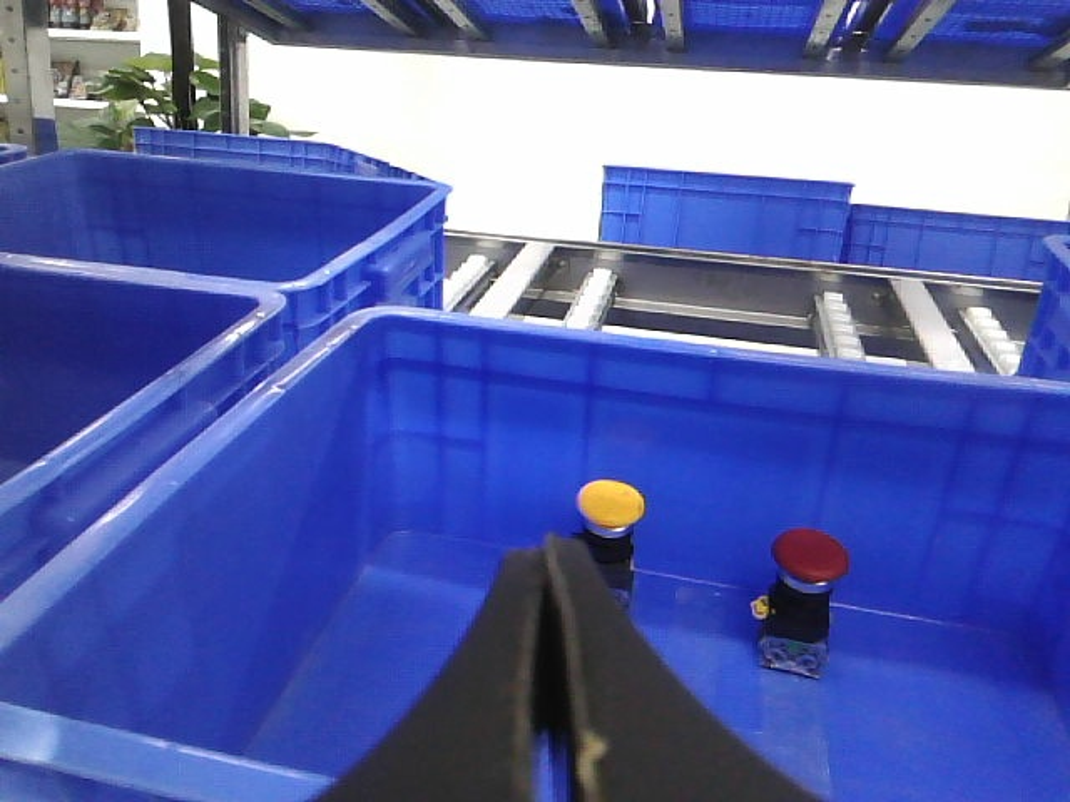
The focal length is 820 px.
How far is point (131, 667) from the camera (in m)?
0.290
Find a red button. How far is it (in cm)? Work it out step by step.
Position in the image: (811, 555)
Edges: (773, 555), (848, 555)
Apparent span = 848 − 773 = 75 px
Actual span ≈ 3.7 cm
Distance = focal length × actual span ÷ apparent span = 820 × 3.7 ÷ 75 = 40.5 cm
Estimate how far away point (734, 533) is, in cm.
47.5
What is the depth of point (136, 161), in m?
0.801
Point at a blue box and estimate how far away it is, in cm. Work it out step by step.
Position in the image: (652, 208)
Edges: (602, 201), (845, 223)
Apparent span = √((845 − 602)² + (223 − 201)²) = 244 px
Actual span ≈ 35.4 cm
Distance = focal length × actual span ÷ apparent span = 820 × 35.4 ÷ 244 = 119.0 cm
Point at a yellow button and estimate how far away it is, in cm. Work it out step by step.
Position in the image: (607, 502)
Edges: (577, 504), (644, 504)
Apparent span = 644 − 577 = 67 px
Actual span ≈ 3.6 cm
Distance = focal length × actual span ÷ apparent span = 820 × 3.6 ÷ 67 = 44.1 cm
